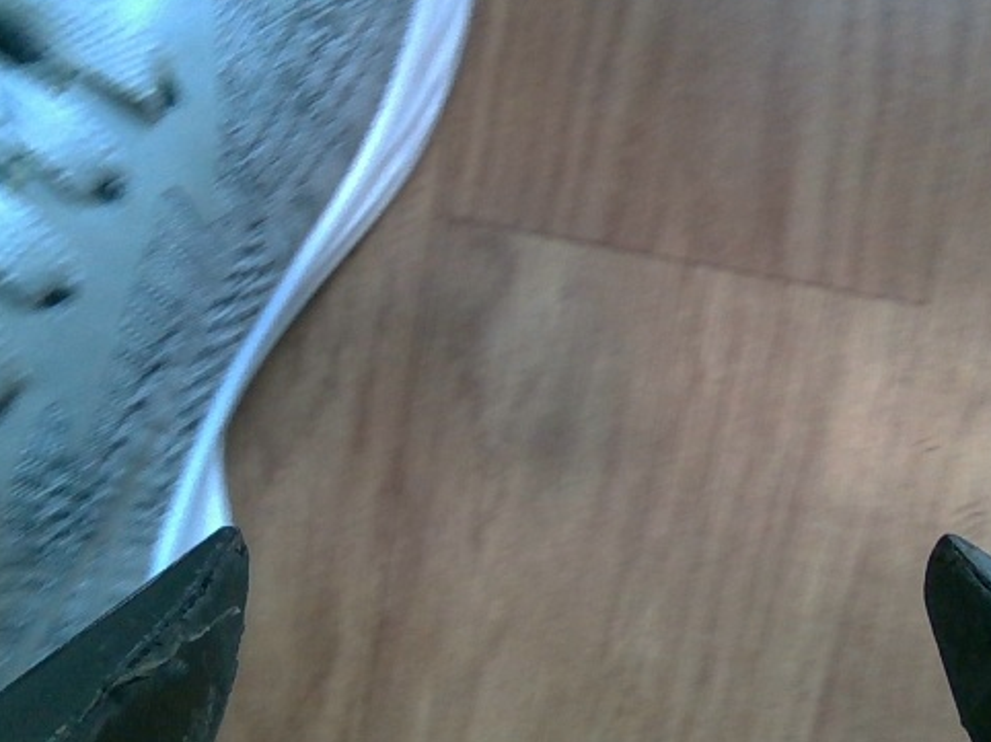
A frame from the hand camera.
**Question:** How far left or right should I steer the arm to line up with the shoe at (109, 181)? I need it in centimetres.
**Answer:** 5.7 cm left, approximately.

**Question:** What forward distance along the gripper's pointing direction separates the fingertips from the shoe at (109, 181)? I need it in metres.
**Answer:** 0.020 m along the approach axis.

